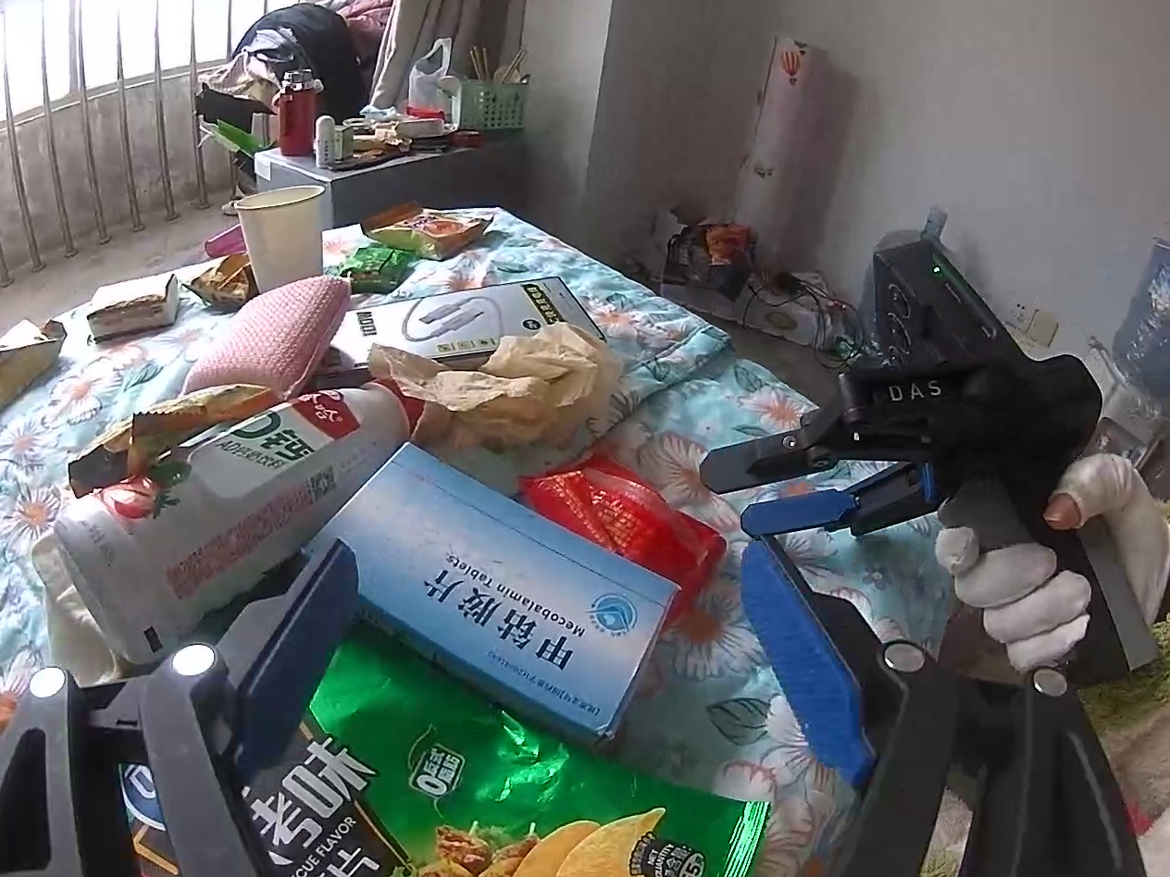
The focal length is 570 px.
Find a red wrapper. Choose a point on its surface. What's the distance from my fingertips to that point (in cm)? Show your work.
Where the fingertips would meet: at (551, 545), depth ≈ 13.1 cm
Red wrapper: at (623, 513), depth ≈ 23.9 cm
Ahead = object depth − fingertip depth = 23.9 − 13.1 = 10.8 cm
Right of the fingertips ≈ 3.1 cm
Down from the fingertips ≈ 1.5 cm
Total distance = √(ahead² + right² + down²) = √(10.8² + 3.1² + 1.5²) = 11.3 cm
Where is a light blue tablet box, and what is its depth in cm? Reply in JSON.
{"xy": [503, 587], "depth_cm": 19.8}
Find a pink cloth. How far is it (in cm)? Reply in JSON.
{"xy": [271, 347], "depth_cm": 26.9}
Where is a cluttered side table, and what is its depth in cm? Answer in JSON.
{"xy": [383, 173], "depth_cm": 102.9}
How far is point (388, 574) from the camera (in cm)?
19.5
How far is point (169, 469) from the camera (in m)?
0.17
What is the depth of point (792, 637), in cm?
9.4
